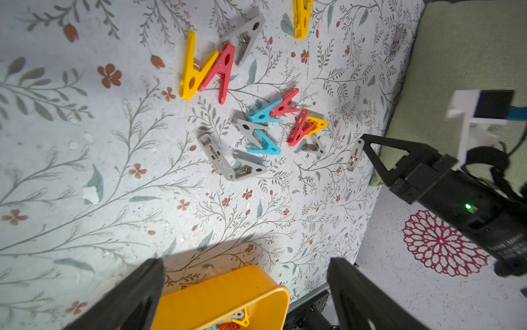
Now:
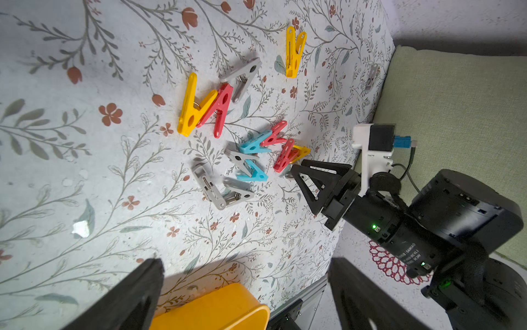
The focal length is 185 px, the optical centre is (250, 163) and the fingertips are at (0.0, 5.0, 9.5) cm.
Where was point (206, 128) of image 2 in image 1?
[210, 94]
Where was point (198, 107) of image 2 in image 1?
[198, 68]
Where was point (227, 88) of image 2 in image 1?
[228, 47]
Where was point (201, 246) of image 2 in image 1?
[214, 223]
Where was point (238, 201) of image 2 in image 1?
[250, 176]
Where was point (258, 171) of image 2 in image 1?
[270, 143]
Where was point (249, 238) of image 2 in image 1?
[265, 219]
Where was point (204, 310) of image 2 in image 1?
[220, 288]
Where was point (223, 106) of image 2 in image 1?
[226, 68]
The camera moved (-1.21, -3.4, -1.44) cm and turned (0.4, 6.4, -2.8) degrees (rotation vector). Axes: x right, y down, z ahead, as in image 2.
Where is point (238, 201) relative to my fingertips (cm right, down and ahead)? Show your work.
Same point in image 1: (250, 176)
Lens distortion: small
With the camera's turn undone = (250, 176) rotated by (-0.4, -6.4, 2.8) degrees = (229, 177)
Shift in y = 177 − 201 = -24 px
Pixels from centre = 177 − 163 = 14 px
Depth = (focal length × move down − pixels from centre × move ahead) ÷ shift = (185 × (-3.4) − 14 × (-1.44)) ÷ (-24) = (-629 − (-20.16)) ÷ (-24) = -608.84 ÷ (-24) = 25.4 cm
Right of the camera ≈ -1.7 cm
Down from the camera ≈ 4.9 cm
From the fingertips = (right, down, depth) − fingertips = (-1.7, 4.9, 25.4) − (0.0, 5.0, 9.5) = (-1.7, -0.1, 15.9) cm
Between the fingers? no
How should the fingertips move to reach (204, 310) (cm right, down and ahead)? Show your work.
Same point in image 1: (220, 288)
Lens distortion: small, but non-square pixels can throw off triangulation
Estimated depth ≈ 25.8 cm
Right of the camera ≈ -6.4 cm
Down from the camera ≈ 19.2 cm
From the fingertips = (right, down, depth) − fingertips = (-6.4, 19.2, 25.8) − (0.0, 5.0, 9.5) = (-6.4, 14.2, 16.3) cm
Between the fingers? no
